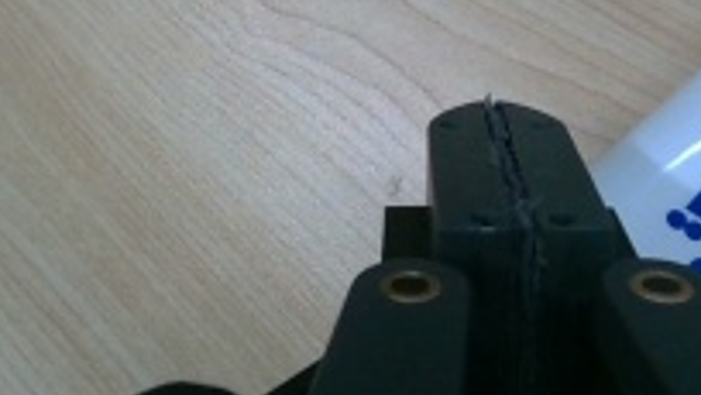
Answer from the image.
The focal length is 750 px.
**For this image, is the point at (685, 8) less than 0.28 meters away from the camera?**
Yes.

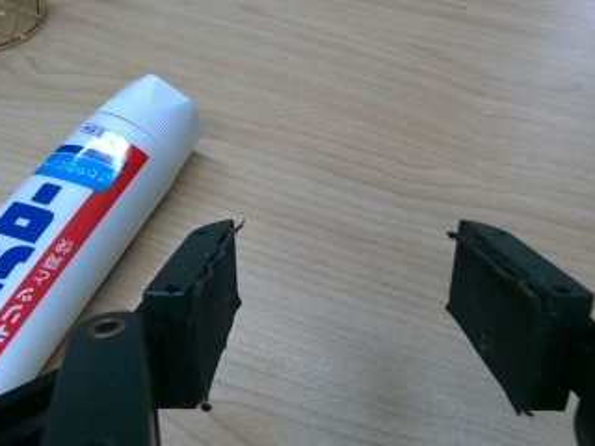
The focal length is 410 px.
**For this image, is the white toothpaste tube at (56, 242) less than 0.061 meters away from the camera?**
No.

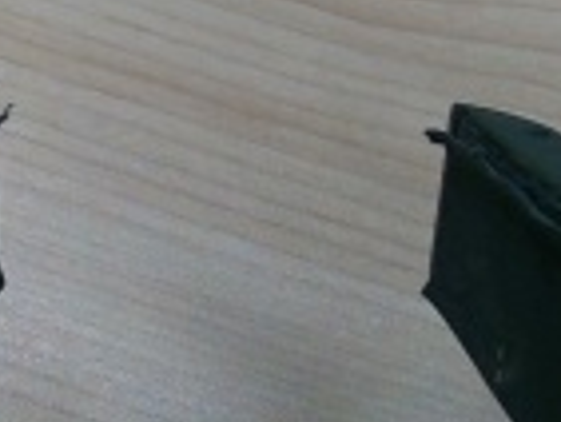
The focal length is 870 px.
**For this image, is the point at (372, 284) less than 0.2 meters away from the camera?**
Yes.

